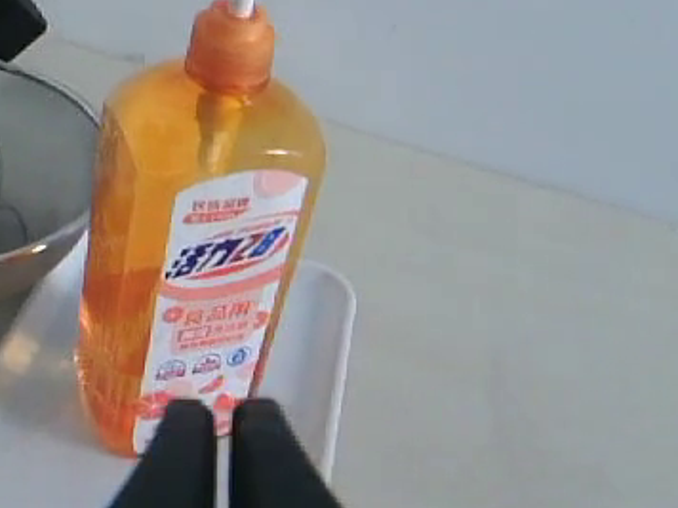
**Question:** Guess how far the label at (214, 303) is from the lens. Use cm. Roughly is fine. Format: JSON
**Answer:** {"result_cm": 43}

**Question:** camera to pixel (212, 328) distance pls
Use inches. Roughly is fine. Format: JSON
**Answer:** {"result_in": 18}

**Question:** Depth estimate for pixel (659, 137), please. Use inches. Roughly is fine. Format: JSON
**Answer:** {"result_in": 30}

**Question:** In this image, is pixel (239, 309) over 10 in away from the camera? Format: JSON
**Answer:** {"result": true}

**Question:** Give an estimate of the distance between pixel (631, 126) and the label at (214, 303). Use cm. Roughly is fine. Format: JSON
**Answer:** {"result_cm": 46}

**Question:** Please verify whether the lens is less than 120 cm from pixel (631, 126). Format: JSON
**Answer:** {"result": true}

